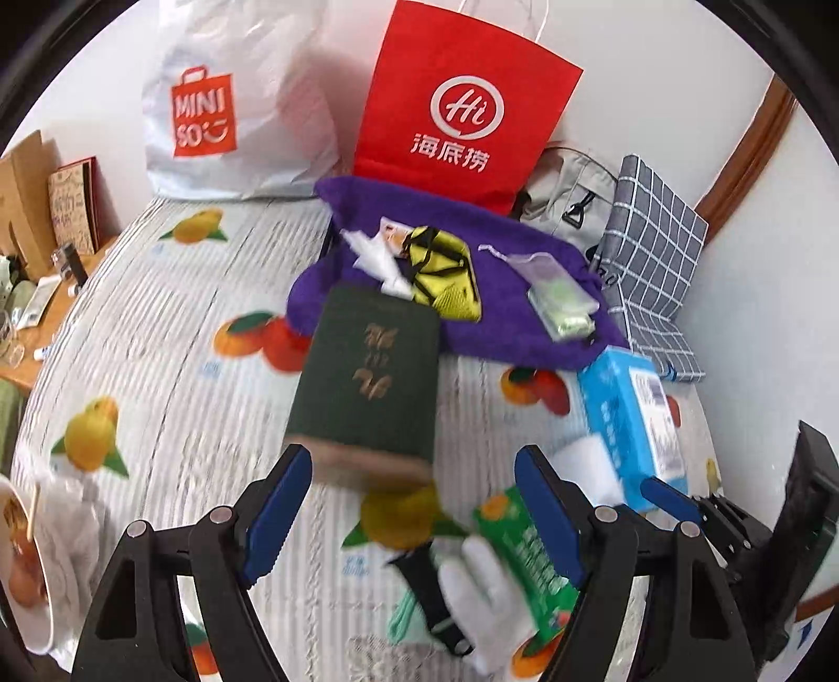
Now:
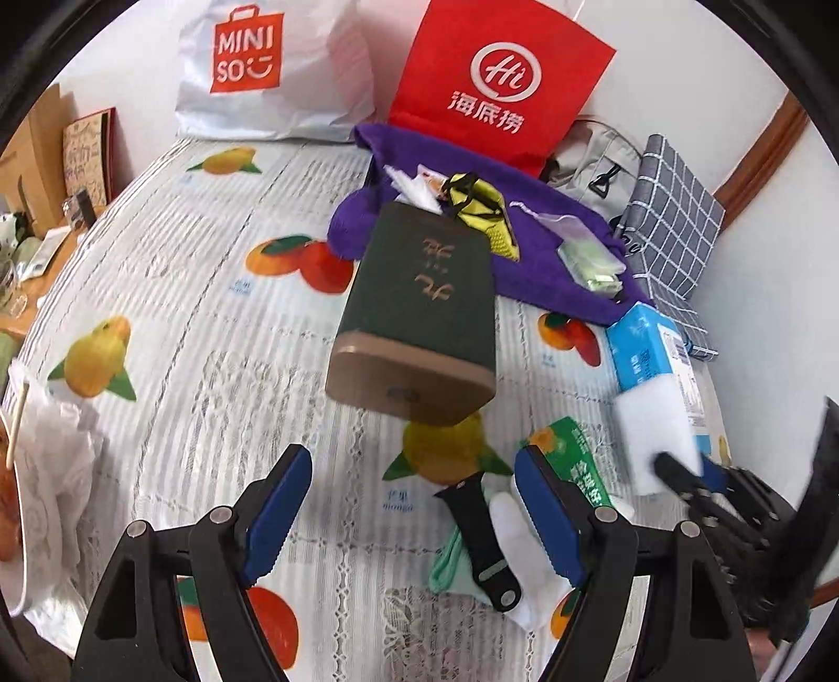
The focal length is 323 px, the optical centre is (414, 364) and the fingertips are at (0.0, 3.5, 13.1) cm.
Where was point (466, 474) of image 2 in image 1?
[420, 540]
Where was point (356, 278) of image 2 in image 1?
[300, 378]
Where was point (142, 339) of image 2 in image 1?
[128, 419]
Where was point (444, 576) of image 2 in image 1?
[400, 628]
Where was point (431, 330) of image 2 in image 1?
[367, 428]
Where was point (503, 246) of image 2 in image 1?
[463, 305]
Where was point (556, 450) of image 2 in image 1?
[508, 516]
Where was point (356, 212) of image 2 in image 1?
[309, 290]
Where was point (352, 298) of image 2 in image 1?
[297, 398]
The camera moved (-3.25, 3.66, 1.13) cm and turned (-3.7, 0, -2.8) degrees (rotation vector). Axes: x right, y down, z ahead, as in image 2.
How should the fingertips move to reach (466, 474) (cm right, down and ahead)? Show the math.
In image 1: (420, 540)
Lens distortion: large, but it mostly cancels out here
Without the rotation = (420, 540) rotated by (3.7, 0, 2.8) degrees = (412, 514)
Shift in x = 412 - 466 = -54 px
Pixels from centre = 412 - 414 = -2 px
Depth = (focal length * move right - pixels from centre * move ahead) / shift = (323 * (-3.25) - (-2) * 1.13) / (-54) = (-1049.75 - (-2.26)) / (-54) = -1047.49 / (-54) = 19.4 cm
Right of the camera: about 3.3 cm
Down from the camera: about 7.0 cm
Offset = (right, down, depth) - fingertips = (3.3, 7.0, 19.4) - (0.0, 3.5, 13.1) = (3.3, 3.5, 6.3) cm
Would the fingertips close on that exact spot? no
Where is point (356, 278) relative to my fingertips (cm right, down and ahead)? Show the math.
In image 1: (300, 378)
Lens distortion: small
Without the rotation = (300, 378) rotated by (3.7, 0, 2.8) degrees = (300, 352)
Shift in y = 352 - 278 = 74 px
Pixels from centre = 352 - 364 = -12 px
Depth = (focal length * move down - pixels from centre * move ahead) / shift = (323 * 3.66 - (-12) * 1.13) / 74 = (1182.18 - (-13.56)) / 74 = 1195.74 / 74 = 16.2 cm
Right of the camera: about -3.0 cm
Down from the camera: about -4.4 cm
Offset = (right, down, depth) - fingertips = (-3.0, -4.4, 16.2) - (0.0, 3.5, 13.1) = (-3.0, -7.9, 3.1) cm
Would the fingertips close on that exact spot? no
